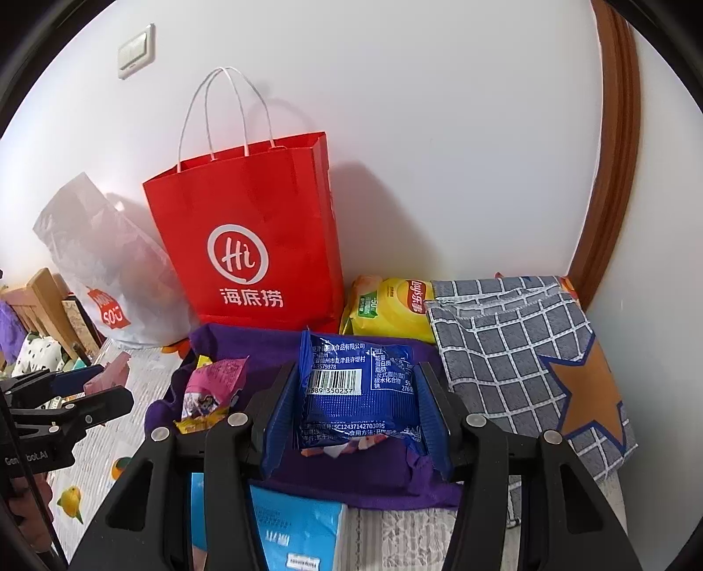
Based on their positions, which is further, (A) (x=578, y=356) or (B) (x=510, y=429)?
(A) (x=578, y=356)

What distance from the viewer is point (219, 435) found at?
65 millimetres

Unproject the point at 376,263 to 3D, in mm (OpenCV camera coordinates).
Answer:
(31, -58, 440)

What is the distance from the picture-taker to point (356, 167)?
0.35 m

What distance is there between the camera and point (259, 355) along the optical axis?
36.6cm

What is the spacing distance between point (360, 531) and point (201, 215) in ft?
1.24

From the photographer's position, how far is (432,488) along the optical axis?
19.9cm

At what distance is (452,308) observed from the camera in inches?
14.09

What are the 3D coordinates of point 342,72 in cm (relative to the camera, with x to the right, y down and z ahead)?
(-1.9, -29.3, 25.8)

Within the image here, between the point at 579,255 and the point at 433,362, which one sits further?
the point at 579,255

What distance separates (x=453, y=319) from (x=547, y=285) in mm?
184

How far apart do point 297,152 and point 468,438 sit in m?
0.24

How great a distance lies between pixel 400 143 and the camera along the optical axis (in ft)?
1.06

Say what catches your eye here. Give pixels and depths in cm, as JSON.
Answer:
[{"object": "yellow chips bag", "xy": [391, 308], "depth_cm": 37.9}, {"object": "grey checked cloth bag", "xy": [527, 365], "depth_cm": 30.3}, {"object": "blue snack packet", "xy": [358, 389], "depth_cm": 10.1}, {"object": "purple cloth", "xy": [352, 481], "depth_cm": 23.5}]

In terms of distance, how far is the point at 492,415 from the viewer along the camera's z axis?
0.25 m

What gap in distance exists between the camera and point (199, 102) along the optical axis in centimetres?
26.8

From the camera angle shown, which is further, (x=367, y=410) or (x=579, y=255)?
(x=579, y=255)

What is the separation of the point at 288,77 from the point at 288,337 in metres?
0.36
